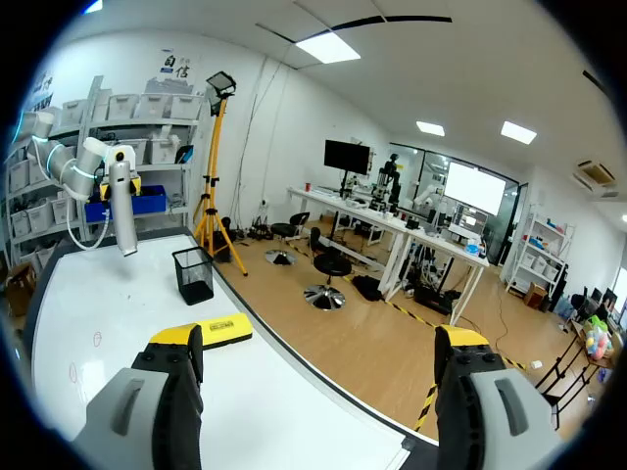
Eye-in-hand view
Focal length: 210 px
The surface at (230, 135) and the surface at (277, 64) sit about 4.4 ft from each other.
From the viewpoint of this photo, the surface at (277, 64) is 7.1 ft away.
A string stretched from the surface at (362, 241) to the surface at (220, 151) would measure 8.5 ft.
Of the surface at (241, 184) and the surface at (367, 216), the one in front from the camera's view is the surface at (367, 216).
